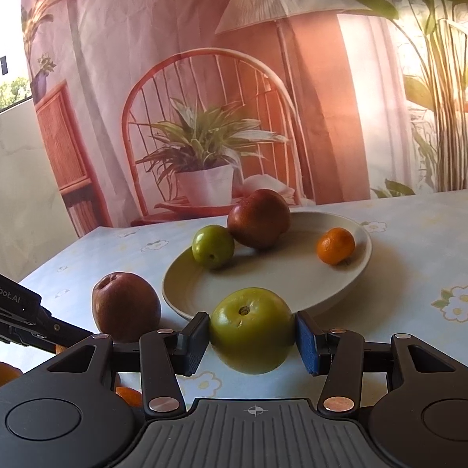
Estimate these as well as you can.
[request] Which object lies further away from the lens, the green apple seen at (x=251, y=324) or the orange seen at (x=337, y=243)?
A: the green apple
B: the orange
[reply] B
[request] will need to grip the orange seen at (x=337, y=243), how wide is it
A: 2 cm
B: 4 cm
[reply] B
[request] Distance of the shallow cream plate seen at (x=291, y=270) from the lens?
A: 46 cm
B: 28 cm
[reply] B
